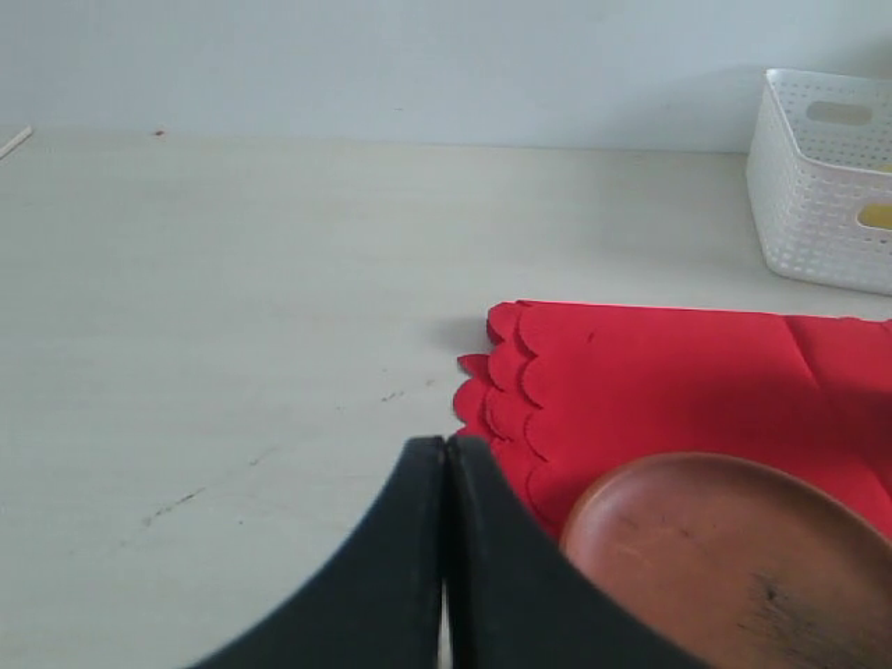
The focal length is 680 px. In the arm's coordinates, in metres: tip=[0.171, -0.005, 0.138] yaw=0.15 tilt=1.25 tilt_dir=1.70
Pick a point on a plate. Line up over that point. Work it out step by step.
Plate: pixel (725, 559)
Where the gripper would land: below the picture
Offset right in the picture ≈ 0.122 m
Offset up in the picture ≈ 0.083 m
Picture right, in the arm's axes = (cos(yaw), sin(yaw)) = (cos(0.15), sin(0.15)) = (0.989, 0.149)
Picture up, in the arm's axes = (-sin(yaw), cos(yaw)) = (-0.149, 0.989)
Move = offset right × picture right + offset up × picture up = 0.122 × (0.989, 0.149) + 0.083 × (-0.149, 0.989) = (0.108, 0.100) m
Goal = tip + move = (0.171, -0.005) + (0.108, 0.100) = (0.279, 0.095) m
Length of the move = √(0.108² + 0.100²) = 0.147 m
Lined up to begin with (within 0.02 m)? 0.147 ≥ 0.02, so no
